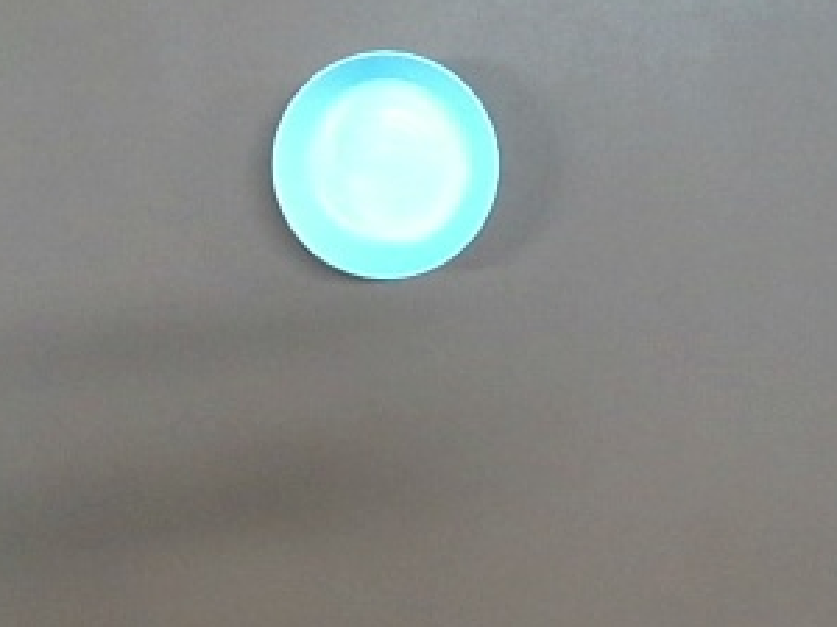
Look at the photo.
Question: How broad is the blue bowl located at (389,163)? No need to be exact.
Answer: roughly 119 millimeters

Question: Say the depth of the blue bowl located at (389,163). No need to be exact.
Answer: roughly 597 millimeters

